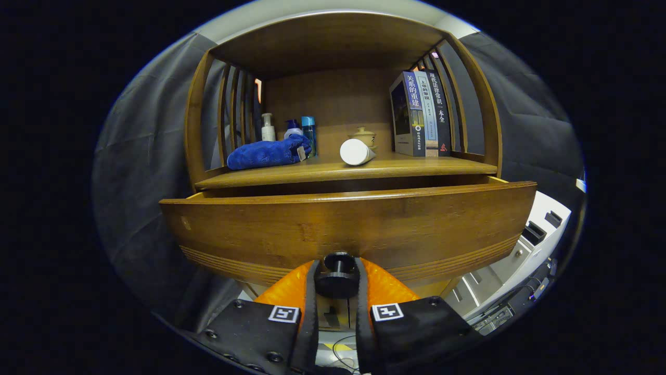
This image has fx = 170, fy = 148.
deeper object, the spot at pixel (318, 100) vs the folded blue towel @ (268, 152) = spot at pixel (318, 100)
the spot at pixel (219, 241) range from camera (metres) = 0.15
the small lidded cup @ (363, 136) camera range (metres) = 0.48
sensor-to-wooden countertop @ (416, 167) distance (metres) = 0.23
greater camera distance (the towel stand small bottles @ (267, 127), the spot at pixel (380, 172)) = towel stand small bottles @ (267, 127)
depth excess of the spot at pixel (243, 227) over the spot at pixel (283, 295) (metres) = 0.06
